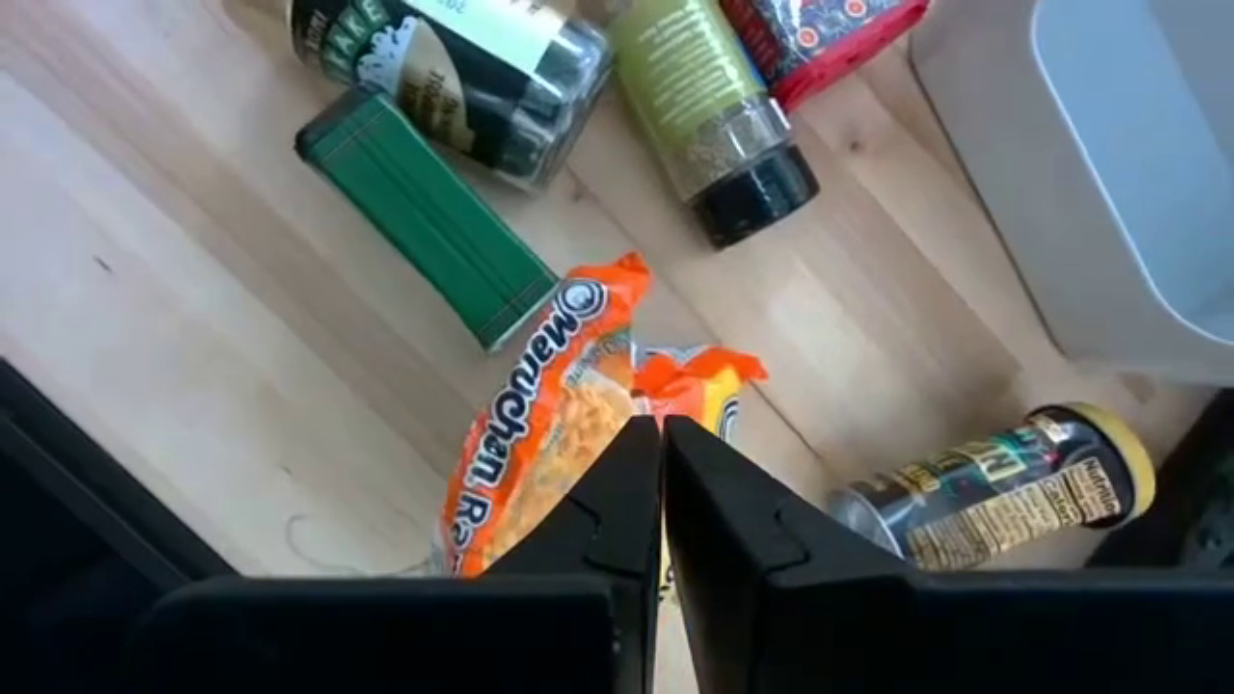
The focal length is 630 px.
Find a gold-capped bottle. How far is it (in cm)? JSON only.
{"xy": [984, 486], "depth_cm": 22.3}
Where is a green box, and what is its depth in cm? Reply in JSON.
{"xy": [421, 216], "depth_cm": 17.6}
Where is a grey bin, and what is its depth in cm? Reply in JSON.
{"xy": [1138, 155], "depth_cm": 28.0}
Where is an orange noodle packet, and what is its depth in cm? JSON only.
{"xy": [531, 434], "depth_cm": 13.5}
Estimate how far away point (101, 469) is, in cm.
21.4
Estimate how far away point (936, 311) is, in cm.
26.6
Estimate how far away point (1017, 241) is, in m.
0.266
